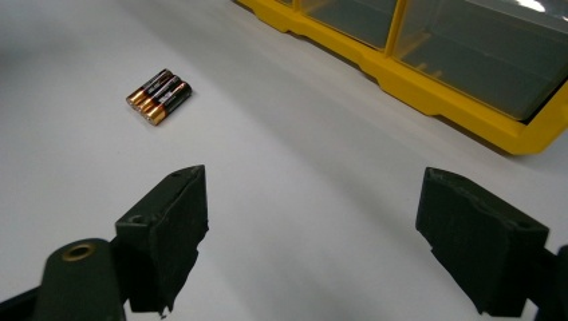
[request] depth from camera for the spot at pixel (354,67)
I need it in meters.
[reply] 0.29
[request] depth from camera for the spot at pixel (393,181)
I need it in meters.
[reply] 0.21
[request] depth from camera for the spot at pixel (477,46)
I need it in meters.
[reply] 0.20
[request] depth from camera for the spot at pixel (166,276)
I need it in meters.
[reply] 0.07
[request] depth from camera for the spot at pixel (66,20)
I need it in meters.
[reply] 0.38
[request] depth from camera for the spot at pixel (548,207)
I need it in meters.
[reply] 0.19
